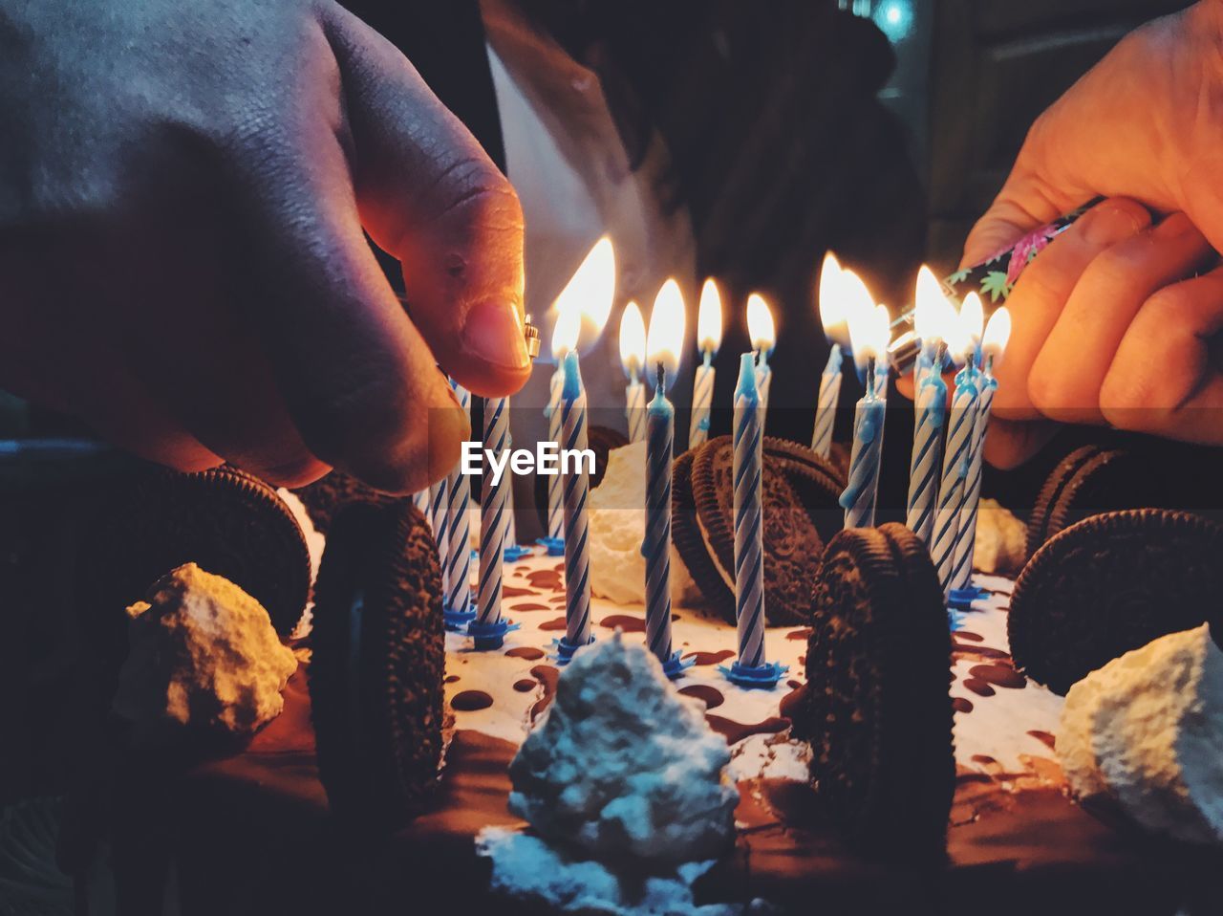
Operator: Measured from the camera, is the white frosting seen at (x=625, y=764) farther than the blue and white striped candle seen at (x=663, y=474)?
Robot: No
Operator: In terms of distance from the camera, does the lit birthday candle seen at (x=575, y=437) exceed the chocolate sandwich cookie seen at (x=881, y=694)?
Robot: Yes
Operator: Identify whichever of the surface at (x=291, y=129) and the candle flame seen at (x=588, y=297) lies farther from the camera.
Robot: The candle flame seen at (x=588, y=297)
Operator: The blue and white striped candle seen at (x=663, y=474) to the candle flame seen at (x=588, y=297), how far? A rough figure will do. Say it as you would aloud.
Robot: Forty-three millimetres
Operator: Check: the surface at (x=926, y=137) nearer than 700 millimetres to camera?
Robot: Yes
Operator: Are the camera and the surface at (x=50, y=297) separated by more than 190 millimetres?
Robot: No
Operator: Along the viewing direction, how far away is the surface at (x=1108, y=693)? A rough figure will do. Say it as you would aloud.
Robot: One hundred forty-one millimetres
